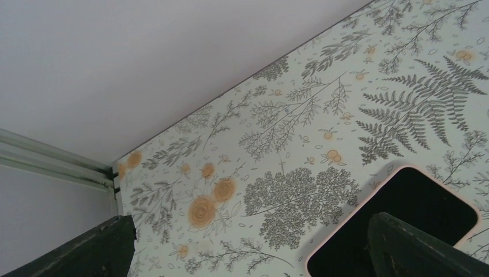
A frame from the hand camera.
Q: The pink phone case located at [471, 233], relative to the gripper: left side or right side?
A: right
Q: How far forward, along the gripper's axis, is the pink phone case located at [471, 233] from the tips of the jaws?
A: 3.4 in
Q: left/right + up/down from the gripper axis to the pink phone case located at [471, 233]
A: right: 7.4 in, down: 3.6 in
